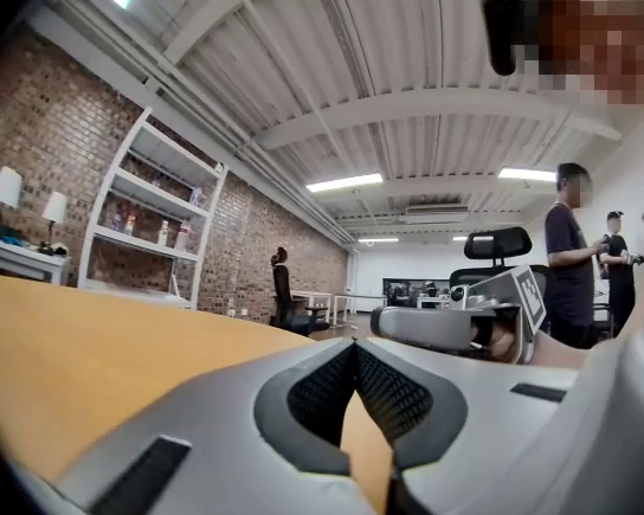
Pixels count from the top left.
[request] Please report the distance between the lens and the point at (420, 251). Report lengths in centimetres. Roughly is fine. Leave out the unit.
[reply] 459
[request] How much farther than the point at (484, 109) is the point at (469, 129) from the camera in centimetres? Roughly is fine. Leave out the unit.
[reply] 53
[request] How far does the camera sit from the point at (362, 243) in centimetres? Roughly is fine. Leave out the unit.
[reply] 539
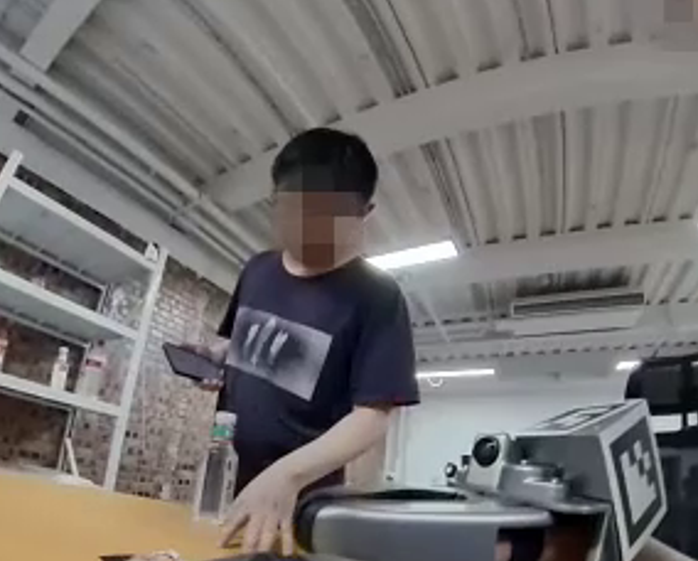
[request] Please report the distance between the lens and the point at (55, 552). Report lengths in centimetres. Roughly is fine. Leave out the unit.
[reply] 21
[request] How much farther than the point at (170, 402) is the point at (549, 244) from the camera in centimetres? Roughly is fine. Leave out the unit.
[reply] 80
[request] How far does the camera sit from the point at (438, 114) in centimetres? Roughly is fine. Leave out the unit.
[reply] 206
